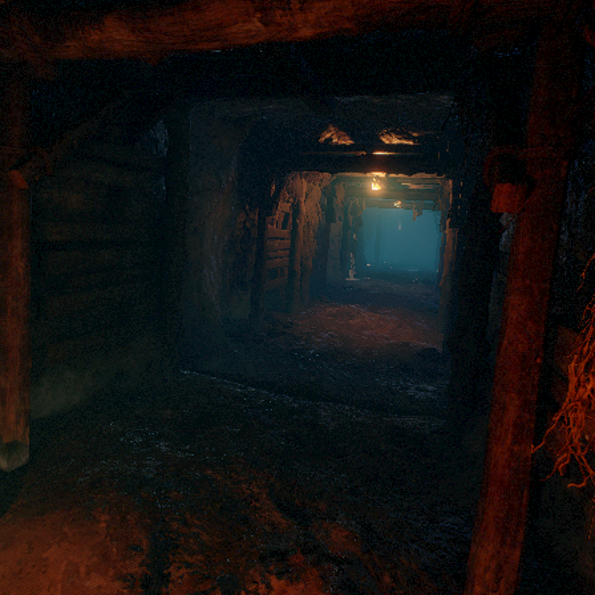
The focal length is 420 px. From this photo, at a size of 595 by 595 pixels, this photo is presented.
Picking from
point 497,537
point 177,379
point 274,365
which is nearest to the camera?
point 497,537

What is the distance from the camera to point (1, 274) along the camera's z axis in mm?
3785

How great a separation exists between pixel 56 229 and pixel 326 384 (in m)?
4.56

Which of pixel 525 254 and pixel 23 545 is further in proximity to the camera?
pixel 23 545

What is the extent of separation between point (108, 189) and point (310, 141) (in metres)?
5.15

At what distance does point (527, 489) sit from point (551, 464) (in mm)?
1569

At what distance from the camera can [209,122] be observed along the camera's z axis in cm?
736

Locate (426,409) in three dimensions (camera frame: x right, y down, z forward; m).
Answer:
(1.81, 1.56, 6.29)

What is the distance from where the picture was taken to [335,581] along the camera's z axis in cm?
311

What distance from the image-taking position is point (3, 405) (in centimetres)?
396

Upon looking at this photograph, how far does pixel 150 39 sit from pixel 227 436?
4070mm

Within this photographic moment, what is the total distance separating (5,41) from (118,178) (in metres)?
2.12

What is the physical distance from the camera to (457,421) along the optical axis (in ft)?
17.2

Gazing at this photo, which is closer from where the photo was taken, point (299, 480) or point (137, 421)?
point (299, 480)

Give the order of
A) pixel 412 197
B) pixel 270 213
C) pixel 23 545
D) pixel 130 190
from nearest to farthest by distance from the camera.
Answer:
pixel 23 545
pixel 130 190
pixel 270 213
pixel 412 197

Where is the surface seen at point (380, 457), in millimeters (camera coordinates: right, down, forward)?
(902, 1744, 4929)

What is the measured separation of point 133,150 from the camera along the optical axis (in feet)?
17.3

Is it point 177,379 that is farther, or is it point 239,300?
point 239,300

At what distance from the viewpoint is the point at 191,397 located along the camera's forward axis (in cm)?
597

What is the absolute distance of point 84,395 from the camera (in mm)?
5496

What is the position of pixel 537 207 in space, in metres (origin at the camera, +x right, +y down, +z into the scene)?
(1.31, -0.50, 2.38)

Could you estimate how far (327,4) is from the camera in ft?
7.53

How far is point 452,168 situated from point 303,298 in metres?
6.56
